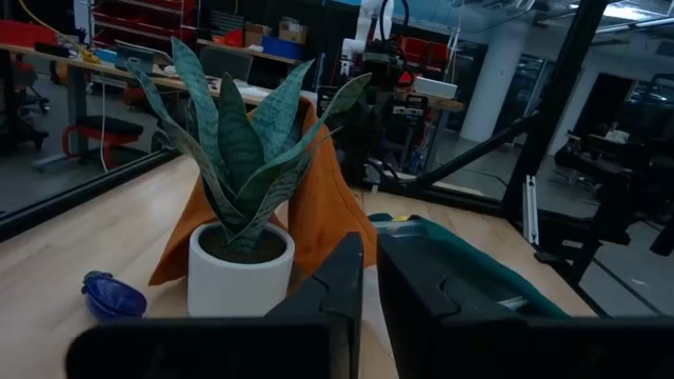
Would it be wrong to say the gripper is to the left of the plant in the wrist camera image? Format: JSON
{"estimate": "yes"}

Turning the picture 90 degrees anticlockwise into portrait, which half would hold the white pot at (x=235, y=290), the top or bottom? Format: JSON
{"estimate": "bottom"}

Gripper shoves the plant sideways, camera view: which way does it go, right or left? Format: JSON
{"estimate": "left"}

